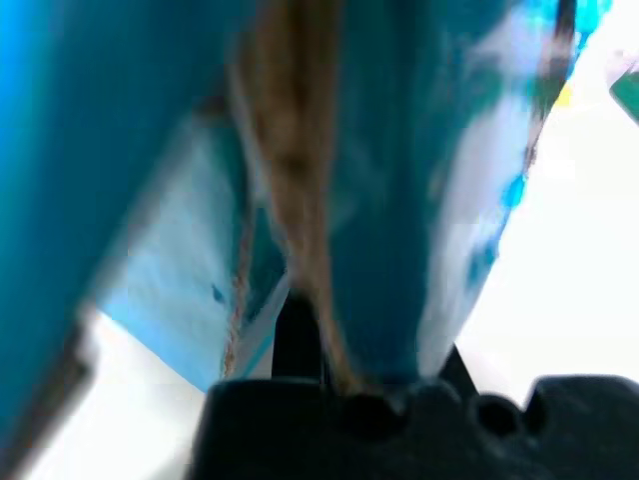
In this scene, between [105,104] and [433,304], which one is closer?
[105,104]

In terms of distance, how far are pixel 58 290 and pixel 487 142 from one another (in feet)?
0.261

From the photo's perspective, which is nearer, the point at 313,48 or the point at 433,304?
the point at 313,48

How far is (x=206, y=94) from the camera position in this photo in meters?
0.063

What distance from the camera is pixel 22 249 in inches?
2.24

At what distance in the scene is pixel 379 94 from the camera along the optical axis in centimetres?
6.0

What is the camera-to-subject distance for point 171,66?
57mm

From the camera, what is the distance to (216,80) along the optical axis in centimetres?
6.2

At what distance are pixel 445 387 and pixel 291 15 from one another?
0.201ft

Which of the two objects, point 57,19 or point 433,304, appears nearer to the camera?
point 57,19

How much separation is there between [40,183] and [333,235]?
4.5 cm

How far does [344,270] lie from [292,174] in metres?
0.019

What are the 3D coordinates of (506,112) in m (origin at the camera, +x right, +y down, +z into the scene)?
(0.039, -0.026, 0.080)

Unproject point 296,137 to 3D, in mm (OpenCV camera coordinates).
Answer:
(-3, -16, 64)

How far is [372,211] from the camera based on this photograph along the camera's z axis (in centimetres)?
6.7

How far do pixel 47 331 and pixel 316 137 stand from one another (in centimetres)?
5.4

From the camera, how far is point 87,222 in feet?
0.200

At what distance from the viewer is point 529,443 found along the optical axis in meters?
0.051

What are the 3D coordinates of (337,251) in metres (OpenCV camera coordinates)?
(0.004, 0.002, 0.070)

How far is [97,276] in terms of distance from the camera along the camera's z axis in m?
0.071
